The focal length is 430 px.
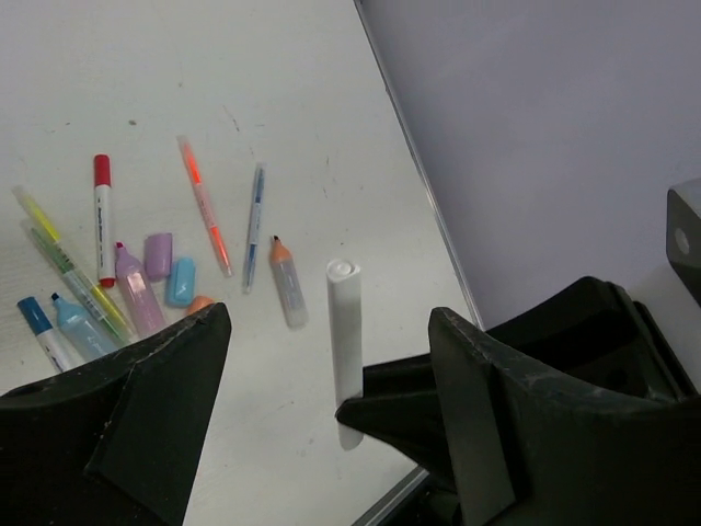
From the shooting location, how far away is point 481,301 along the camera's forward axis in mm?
722

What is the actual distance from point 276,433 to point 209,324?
35.1 cm

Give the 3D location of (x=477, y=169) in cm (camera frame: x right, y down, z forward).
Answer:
(20.7, -15.0, 65.8)

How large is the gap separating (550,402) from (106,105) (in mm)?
466

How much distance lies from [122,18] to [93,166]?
16.8cm

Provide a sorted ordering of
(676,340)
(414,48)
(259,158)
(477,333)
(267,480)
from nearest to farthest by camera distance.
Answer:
(477,333) < (267,480) < (259,158) < (676,340) < (414,48)

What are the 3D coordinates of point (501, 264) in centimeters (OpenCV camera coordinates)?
(25.1, -0.4, 67.9)

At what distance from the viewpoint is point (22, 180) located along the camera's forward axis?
1.174 feet

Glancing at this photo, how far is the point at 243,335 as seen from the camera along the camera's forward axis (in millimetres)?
446

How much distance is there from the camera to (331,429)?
485 millimetres

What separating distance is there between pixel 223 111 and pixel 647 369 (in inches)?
18.31

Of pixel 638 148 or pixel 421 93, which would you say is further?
pixel 421 93

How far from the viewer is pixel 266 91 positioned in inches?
20.71

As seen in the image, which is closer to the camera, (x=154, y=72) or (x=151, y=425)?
(x=151, y=425)

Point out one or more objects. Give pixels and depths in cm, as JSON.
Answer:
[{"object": "blue block", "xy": [181, 282], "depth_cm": 40.5}, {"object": "red-capped pen", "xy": [103, 219], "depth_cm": 38.1}, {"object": "orange pen", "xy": [204, 208], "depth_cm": 44.4}, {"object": "purple block", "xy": [159, 254], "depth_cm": 39.7}]

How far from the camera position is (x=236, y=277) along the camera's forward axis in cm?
45.3

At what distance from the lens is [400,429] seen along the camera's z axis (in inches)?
7.48

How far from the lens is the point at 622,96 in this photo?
1.640 ft
